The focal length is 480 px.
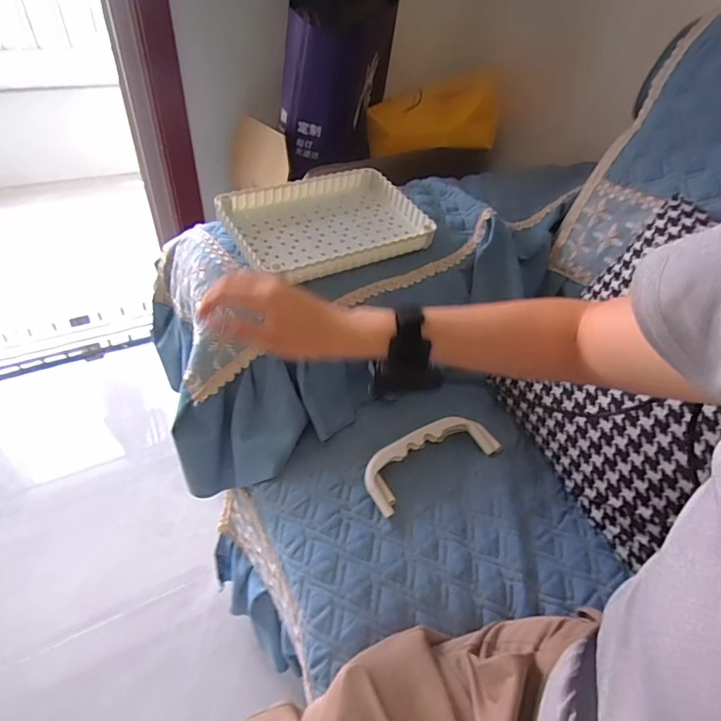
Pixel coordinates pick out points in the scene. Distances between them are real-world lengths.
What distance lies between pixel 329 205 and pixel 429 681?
66.7 cm

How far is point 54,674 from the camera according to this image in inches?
30.28

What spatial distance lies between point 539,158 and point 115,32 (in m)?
0.956

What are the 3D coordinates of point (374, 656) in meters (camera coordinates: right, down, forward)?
(0.012, 0.242, 0.389)

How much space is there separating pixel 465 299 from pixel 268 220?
33.4 centimetres

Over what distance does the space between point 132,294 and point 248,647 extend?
1.828 metres

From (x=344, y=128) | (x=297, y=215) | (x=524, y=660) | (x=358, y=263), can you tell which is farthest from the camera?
(x=344, y=128)

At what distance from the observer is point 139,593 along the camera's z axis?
0.871 meters

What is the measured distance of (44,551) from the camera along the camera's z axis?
945mm

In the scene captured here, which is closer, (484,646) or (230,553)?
(484,646)

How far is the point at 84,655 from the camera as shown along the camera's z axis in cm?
79.2

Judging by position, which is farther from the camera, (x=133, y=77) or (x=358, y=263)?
(x=133, y=77)

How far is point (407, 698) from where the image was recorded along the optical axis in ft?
1.209

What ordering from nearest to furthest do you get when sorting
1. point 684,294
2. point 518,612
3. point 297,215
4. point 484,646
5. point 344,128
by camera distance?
point 684,294 → point 484,646 → point 518,612 → point 297,215 → point 344,128

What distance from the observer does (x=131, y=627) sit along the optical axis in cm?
82.5

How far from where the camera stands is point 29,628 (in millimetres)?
824

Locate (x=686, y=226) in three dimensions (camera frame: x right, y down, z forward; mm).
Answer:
(403, -165, 588)

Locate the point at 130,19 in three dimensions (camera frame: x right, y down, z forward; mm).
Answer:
(-484, -718, 1003)

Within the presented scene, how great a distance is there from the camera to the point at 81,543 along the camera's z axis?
0.939 meters

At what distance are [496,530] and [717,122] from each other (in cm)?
61.9

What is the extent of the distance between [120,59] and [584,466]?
1.233m

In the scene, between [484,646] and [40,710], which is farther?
[40,710]

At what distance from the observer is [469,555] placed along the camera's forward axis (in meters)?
0.555
